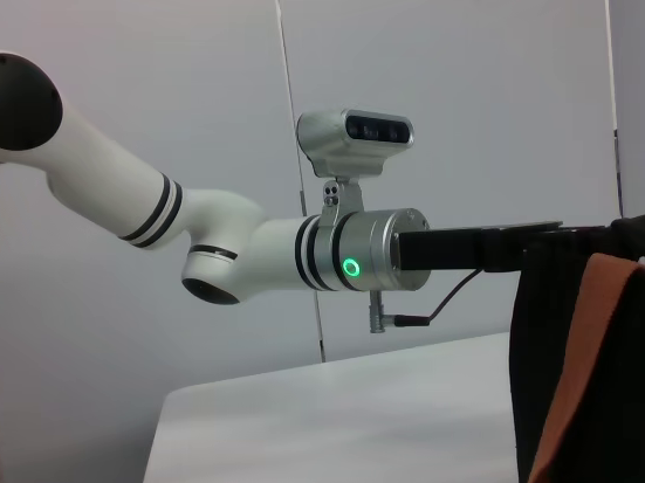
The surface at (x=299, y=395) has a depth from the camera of 76 cm.
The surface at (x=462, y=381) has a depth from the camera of 73 cm.
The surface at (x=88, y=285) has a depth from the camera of 83 cm.
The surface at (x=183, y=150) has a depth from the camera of 82 cm.
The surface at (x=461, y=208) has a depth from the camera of 87 cm.
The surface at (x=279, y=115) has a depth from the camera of 83 cm.
